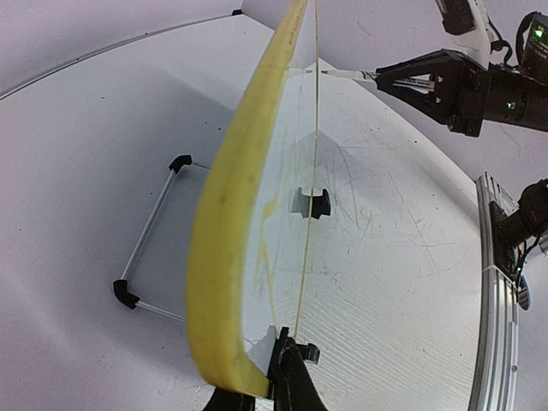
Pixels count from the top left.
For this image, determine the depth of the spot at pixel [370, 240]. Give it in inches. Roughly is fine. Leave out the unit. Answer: 13
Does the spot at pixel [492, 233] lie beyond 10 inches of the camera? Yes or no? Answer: yes
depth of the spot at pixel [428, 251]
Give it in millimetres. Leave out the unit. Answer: 367
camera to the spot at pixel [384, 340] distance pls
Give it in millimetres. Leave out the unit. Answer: 263
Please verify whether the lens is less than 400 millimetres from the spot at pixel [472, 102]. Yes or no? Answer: yes
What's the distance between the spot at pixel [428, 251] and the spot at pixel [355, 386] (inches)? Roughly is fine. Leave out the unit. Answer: 9
